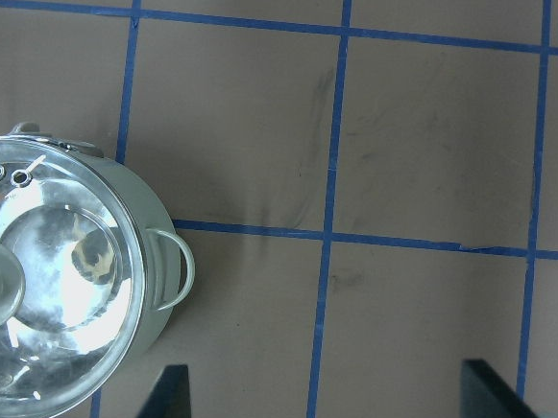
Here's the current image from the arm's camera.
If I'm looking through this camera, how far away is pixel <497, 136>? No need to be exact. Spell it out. five hundred four millimetres
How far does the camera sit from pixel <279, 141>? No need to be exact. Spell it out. five hundred seven millimetres
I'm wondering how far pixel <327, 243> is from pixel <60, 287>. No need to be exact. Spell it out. two hundred eighty-three millimetres
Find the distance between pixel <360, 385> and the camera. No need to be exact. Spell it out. five hundred three millimetres
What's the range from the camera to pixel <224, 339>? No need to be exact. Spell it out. five hundred five millimetres
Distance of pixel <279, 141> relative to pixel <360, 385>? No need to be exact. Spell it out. two hundred ninety-three millimetres
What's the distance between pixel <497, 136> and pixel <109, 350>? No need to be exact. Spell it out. four hundred sixty-two millimetres
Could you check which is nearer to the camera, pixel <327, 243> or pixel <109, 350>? pixel <109, 350>
